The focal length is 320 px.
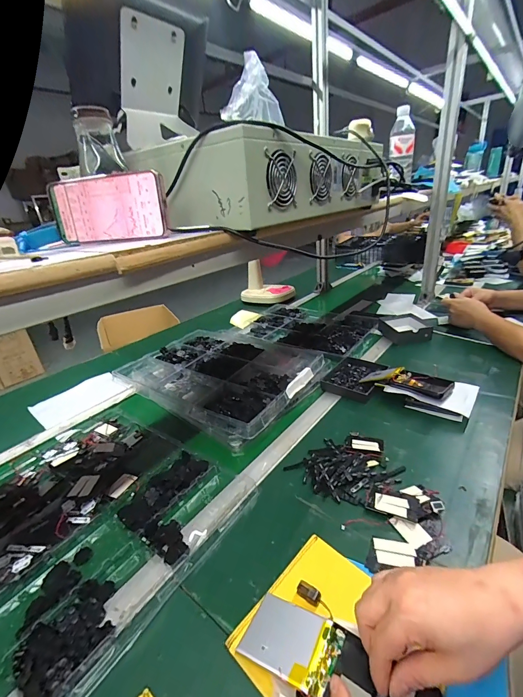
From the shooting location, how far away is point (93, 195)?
40.7cm

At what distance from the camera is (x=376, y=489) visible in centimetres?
47.3

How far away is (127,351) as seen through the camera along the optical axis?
1112 millimetres

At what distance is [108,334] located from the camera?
1997mm

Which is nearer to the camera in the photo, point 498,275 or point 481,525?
point 481,525

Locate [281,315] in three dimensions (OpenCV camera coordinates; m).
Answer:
(0.074, -0.119, 1.160)

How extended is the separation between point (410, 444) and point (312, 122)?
129.6 centimetres

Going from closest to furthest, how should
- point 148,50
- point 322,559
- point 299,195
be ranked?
point 322,559
point 299,195
point 148,50

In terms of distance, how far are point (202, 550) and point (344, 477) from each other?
0.733ft

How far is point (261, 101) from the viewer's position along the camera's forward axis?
23.12 inches

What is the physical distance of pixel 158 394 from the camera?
2.279 ft

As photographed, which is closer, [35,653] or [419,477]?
[35,653]

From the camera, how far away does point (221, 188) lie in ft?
1.319

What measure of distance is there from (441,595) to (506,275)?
1.547 meters

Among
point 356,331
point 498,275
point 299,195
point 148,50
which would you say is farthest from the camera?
point 498,275

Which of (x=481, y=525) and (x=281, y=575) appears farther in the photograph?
(x=481, y=525)

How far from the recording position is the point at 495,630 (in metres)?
0.243

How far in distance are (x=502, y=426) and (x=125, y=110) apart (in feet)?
2.872

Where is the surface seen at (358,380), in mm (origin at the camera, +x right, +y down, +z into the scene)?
(221, 74, 729)

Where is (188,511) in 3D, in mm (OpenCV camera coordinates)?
(-109, 245, 482)

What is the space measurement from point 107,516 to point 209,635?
0.234 m

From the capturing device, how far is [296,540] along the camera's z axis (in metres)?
0.425

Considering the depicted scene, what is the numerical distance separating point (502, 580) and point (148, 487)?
45.7 cm
